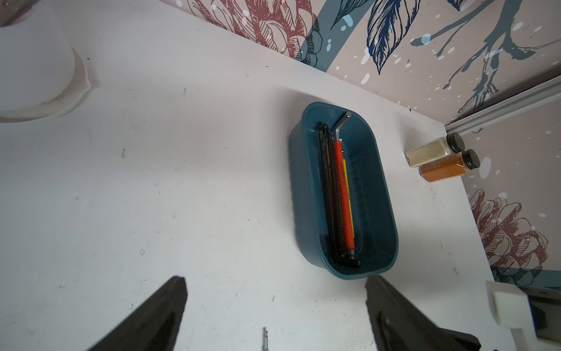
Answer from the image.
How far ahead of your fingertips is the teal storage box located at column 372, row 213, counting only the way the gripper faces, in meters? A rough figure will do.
About 0.21 m.
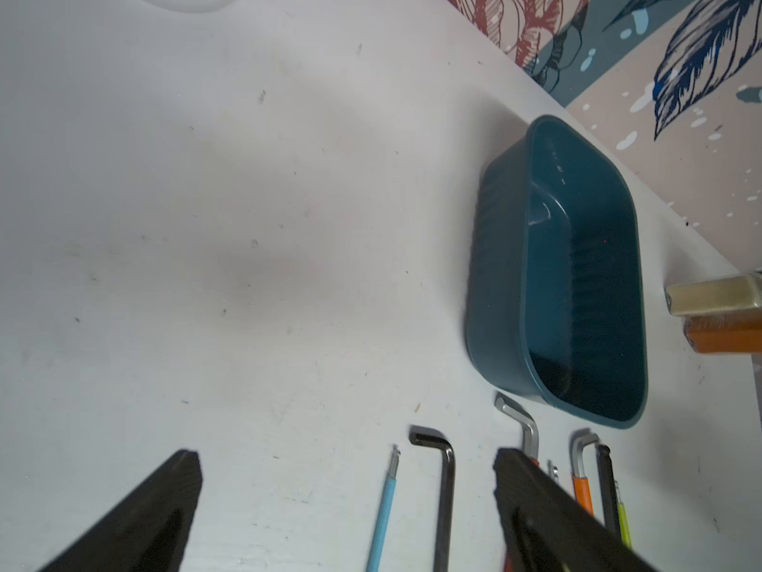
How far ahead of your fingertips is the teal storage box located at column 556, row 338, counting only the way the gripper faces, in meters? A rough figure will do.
About 0.21 m.
